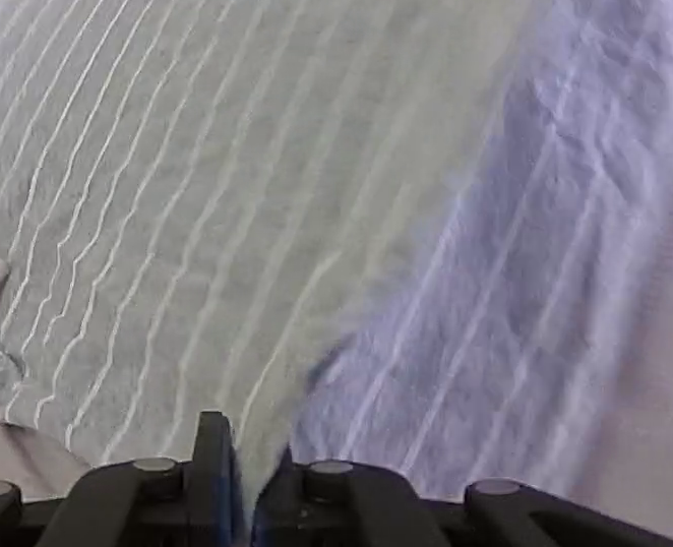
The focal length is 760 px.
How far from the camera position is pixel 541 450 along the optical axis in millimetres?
206

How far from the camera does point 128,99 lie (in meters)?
0.330

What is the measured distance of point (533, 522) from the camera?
0.295 feet

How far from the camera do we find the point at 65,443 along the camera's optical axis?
0.261m

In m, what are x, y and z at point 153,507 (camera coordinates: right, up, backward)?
(-0.025, -0.033, -0.100)

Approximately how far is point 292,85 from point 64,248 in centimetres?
11.8

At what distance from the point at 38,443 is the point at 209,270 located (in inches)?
3.78

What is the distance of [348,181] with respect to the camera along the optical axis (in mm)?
271

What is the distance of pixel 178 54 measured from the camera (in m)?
0.330

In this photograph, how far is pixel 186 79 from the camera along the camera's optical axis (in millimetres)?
322

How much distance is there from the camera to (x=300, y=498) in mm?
108

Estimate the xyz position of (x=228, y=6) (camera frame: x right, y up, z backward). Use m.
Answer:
(-0.049, 0.124, -0.335)

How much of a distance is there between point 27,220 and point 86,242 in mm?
41

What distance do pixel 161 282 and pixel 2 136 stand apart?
142mm

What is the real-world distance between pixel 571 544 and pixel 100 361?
0.729ft

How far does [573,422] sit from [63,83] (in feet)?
0.931

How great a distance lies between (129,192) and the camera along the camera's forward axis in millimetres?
306

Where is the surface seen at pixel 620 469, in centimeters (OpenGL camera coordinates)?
(8.7, -5.9, -21.2)
